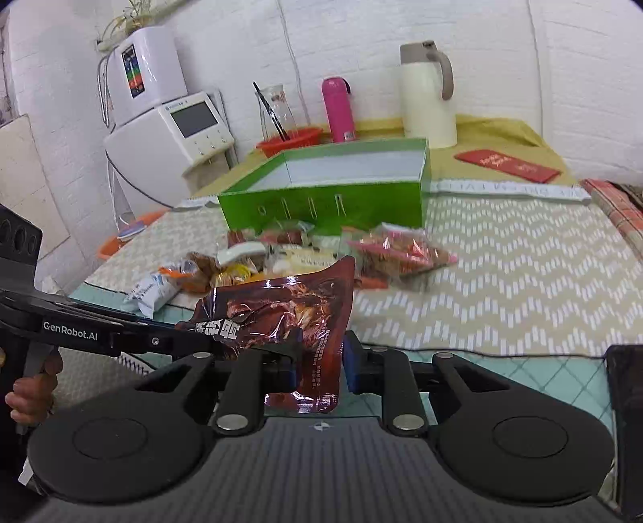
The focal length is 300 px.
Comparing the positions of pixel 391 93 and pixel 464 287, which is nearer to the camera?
pixel 464 287

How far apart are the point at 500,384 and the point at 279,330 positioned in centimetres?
12.8

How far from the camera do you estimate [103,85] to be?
631mm

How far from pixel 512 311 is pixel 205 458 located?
9.66 inches

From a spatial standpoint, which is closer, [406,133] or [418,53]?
[418,53]

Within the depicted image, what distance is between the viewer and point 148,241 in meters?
0.524

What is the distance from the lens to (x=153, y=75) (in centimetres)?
66.4

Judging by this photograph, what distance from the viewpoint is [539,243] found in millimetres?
269

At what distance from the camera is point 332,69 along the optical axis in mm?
702

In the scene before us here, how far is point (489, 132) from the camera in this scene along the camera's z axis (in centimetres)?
61.9

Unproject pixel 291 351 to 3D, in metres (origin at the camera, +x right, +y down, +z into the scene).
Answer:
(-0.012, 0.033, 0.108)

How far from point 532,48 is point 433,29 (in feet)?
0.869

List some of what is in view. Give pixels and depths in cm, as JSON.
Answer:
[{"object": "desk", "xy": [502, 282], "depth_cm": 24.0}, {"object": "green box", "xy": [330, 197], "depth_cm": 33.9}]

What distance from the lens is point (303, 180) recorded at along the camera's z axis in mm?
575

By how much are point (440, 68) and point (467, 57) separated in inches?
5.20

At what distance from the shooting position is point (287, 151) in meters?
0.550

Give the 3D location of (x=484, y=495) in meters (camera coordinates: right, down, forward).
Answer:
(0.027, 0.038, 0.033)

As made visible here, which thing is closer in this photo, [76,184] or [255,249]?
[255,249]
